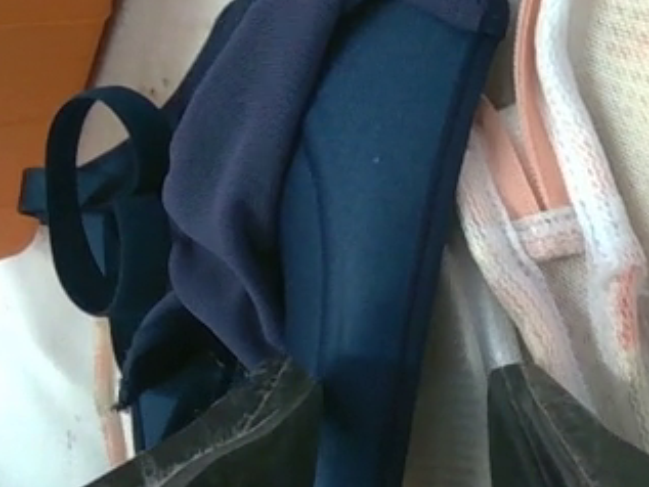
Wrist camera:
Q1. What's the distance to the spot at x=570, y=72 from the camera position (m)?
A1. 0.151 m.

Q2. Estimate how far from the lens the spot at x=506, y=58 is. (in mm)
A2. 164 mm.

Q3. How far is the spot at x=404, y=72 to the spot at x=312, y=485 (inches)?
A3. 2.8 in.

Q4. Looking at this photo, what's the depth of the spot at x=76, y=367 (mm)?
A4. 374 mm.

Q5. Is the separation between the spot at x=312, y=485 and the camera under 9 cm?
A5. Nope.

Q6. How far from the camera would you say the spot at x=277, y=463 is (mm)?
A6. 114 mm.

